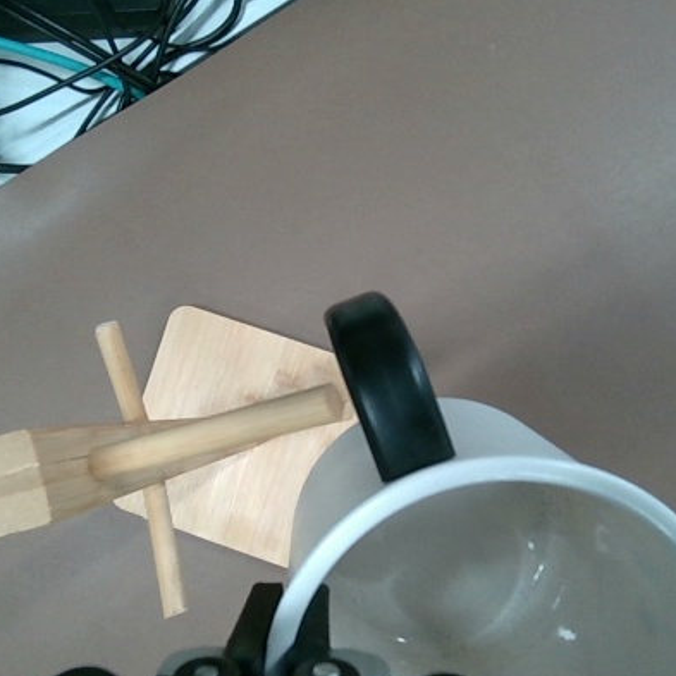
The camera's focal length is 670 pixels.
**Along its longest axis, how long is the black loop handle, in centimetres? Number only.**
3.7

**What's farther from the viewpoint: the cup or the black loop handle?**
cup

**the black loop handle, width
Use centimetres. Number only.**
1.5

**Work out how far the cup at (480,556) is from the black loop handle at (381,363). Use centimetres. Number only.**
10.8

